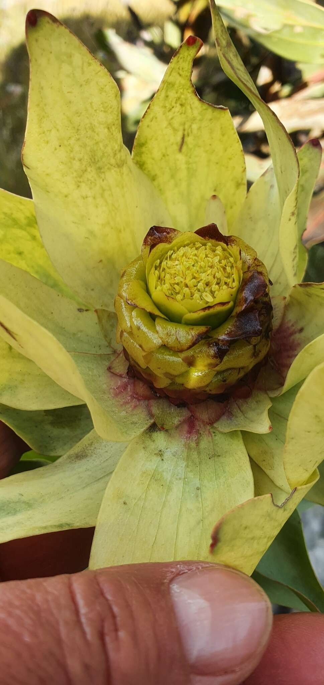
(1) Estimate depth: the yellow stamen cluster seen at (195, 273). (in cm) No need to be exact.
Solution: 14 cm
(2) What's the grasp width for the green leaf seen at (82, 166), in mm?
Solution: 17 mm
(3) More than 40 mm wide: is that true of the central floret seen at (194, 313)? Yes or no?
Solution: no
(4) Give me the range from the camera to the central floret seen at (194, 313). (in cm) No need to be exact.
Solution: 13 cm
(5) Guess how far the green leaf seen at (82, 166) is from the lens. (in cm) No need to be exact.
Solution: 15 cm
